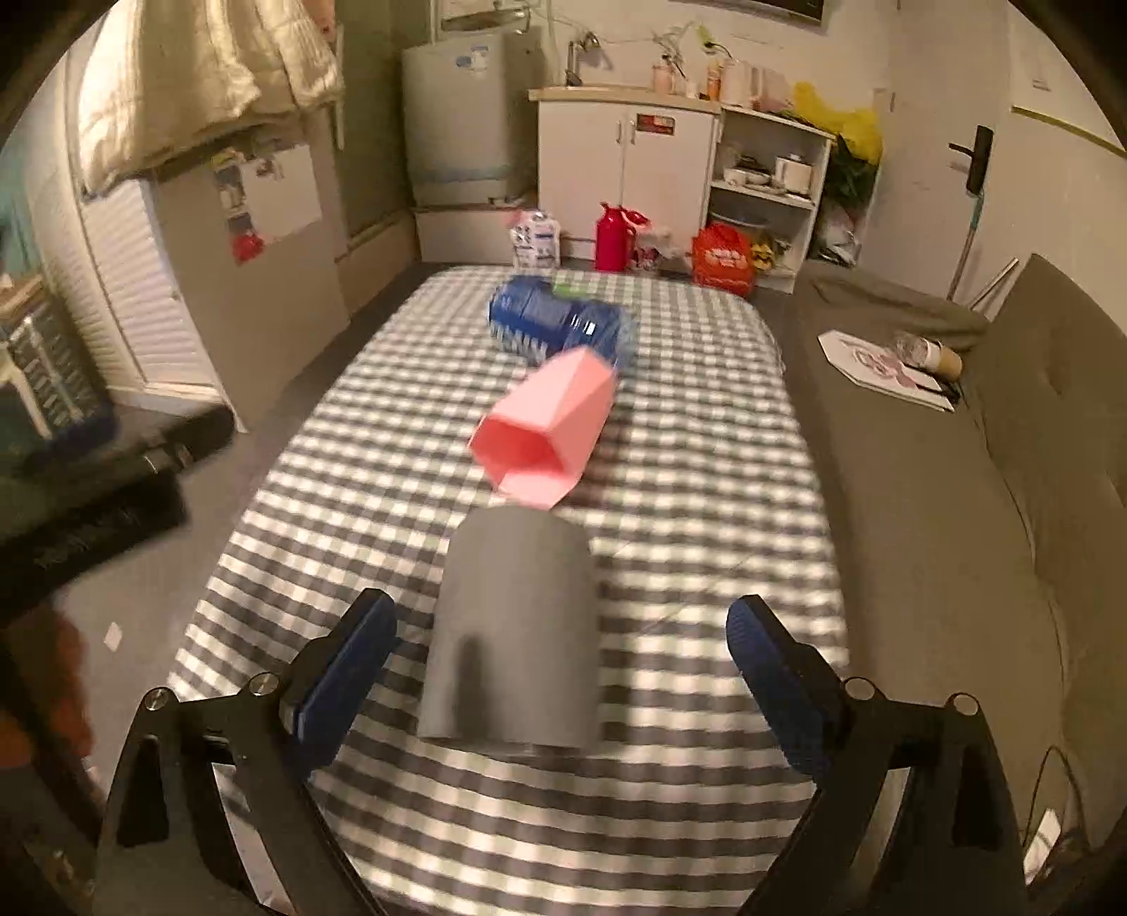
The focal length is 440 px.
1. For a 4 cm opening, is the pink faceted cup at pixel 546,429 narrow enough? Return a boolean.
False
2. From end to end, how long is the pink faceted cup at pixel 546,429 (centimetres)?
Approximately 11.2 cm
3. I want the one farther from the camera, the checked tablecloth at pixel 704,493 or the pink faceted cup at pixel 546,429.
The checked tablecloth
4. Out of the grey cup at pixel 513,634 and the blue plastic package, which is closer in?
The grey cup
